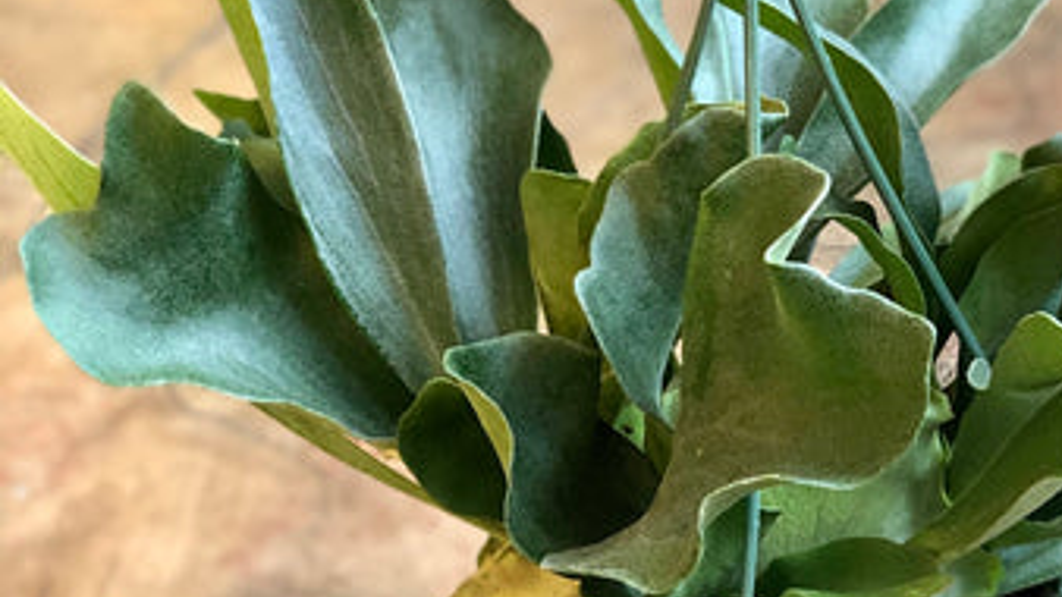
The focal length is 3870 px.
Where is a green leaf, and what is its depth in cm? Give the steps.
Pixel: (768, 378)
Edges: (664, 592), (824, 177)
Size in the image = sqrt((824 - 664)^2 + (592 - 177)^2) = 445 px
True size: about 12.9 cm
Distance = focal length * true size / size in the image = 3870 * 12.9 / 445 = 112.2 cm
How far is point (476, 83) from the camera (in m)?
1.29
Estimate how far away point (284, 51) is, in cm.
120.5
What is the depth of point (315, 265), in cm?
123.3
